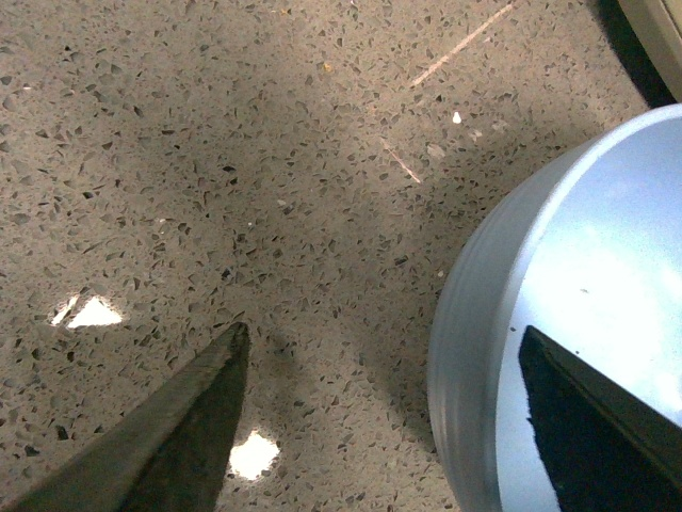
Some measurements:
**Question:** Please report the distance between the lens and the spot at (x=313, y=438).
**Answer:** Roughly 11.9 cm.

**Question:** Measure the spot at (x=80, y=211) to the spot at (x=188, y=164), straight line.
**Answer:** Roughly 2.7 cm.

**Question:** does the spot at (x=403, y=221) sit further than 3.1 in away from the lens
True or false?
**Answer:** True.

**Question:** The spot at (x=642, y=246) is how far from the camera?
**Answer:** Roughly 14.8 cm.

